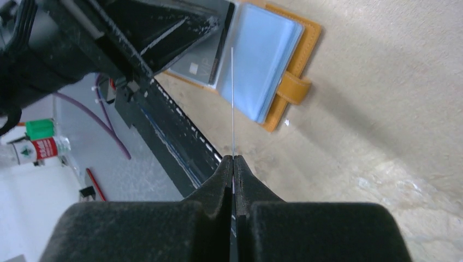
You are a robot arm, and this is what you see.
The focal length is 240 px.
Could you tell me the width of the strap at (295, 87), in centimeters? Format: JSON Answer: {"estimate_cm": 2.3}
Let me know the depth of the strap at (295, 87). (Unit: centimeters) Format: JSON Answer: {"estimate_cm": 19.6}
